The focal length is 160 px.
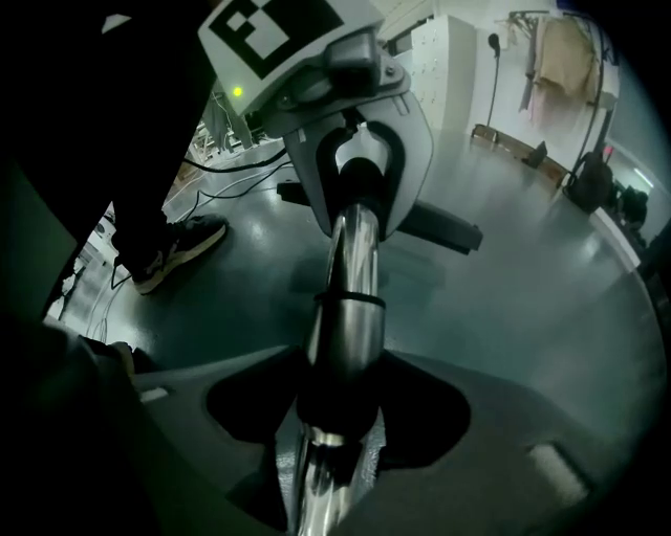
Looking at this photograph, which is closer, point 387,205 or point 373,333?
point 373,333

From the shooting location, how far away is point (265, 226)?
1.103ft

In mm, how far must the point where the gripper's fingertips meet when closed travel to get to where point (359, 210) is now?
101

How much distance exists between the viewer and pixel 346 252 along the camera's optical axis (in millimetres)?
102

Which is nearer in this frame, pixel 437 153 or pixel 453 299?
pixel 453 299

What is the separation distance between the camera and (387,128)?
8.4 cm

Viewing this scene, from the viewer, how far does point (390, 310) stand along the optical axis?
0.20m

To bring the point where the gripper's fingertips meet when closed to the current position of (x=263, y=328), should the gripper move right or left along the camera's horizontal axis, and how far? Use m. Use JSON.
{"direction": "left", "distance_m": 0.095}

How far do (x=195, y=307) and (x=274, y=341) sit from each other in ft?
0.62

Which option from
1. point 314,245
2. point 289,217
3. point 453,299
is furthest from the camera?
point 289,217

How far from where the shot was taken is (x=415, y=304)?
0.20 meters

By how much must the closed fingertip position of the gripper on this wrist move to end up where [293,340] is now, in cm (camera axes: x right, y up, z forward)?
(-4.9, -3.6, 8.1)

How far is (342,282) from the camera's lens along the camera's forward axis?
0.09m

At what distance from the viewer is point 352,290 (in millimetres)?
89

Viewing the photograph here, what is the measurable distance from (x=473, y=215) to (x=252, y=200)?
1.947ft

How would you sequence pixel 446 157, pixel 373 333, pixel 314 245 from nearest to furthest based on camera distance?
pixel 373 333 → pixel 314 245 → pixel 446 157

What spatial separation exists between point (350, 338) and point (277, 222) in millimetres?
331

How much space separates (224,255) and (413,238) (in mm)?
378

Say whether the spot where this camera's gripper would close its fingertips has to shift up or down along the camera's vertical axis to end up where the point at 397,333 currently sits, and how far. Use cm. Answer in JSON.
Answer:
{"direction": "down", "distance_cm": 2.3}

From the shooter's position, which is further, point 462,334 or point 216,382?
point 462,334

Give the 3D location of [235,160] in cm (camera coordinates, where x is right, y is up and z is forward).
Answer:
(-76.9, 83.1, 93.3)

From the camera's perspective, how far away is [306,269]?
0.25m

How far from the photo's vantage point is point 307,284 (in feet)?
0.77

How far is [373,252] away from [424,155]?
8.0 centimetres

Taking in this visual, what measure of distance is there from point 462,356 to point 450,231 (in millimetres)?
148

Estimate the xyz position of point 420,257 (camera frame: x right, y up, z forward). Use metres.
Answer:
(0.133, 0.022, 0.236)

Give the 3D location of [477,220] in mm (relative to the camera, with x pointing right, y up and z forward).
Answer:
(307, 110, 272)
